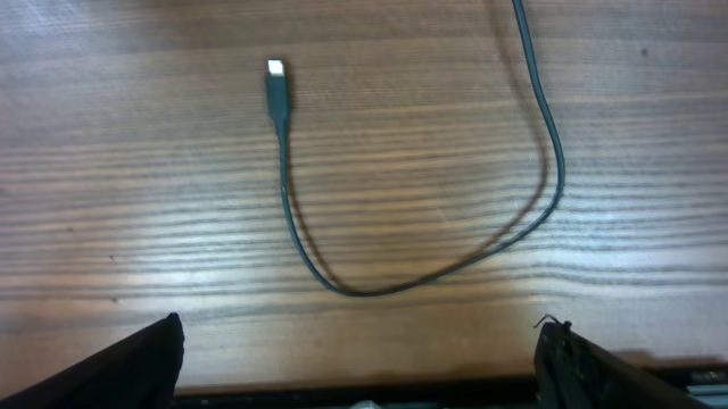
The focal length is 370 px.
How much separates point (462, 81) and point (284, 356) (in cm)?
24.4

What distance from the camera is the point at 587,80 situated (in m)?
0.201

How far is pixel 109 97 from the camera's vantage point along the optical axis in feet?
0.669

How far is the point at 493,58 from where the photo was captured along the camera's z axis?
196mm

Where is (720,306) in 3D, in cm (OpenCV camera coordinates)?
(27.1, 7.7, 27.5)

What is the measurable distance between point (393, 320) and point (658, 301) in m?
0.199

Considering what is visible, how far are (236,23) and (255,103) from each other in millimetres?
41

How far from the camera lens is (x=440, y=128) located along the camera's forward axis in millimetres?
213

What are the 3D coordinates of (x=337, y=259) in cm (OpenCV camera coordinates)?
(-1.6, 3.9, 25.5)

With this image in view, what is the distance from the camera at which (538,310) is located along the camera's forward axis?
0.907 feet

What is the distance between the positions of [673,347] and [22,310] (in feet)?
1.669

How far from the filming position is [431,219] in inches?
9.47

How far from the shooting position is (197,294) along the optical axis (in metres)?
0.268

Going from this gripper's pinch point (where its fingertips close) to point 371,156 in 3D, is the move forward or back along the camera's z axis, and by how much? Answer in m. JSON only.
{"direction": "forward", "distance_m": 0.126}

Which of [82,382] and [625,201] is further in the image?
[625,201]

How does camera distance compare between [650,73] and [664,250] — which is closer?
[650,73]

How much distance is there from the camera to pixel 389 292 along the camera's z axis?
0.268m

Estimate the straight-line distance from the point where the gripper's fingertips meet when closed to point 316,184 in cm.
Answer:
14.4

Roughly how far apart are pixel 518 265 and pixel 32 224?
328mm

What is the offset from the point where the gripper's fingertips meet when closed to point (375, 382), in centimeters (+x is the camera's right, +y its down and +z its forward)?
(1.4, 11.8, 21.8)

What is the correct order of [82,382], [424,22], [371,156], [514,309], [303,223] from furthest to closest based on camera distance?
[514,309]
[303,223]
[371,156]
[424,22]
[82,382]

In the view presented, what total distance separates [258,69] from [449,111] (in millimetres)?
108

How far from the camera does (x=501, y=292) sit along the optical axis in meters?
0.268

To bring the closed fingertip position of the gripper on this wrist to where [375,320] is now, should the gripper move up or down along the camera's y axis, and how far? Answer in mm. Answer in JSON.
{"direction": "down", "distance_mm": 55}

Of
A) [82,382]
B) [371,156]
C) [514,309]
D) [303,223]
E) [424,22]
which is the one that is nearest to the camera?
[82,382]

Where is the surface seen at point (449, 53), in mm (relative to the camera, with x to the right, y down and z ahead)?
(48, -79, 195)

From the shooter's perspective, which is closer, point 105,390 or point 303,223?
point 105,390
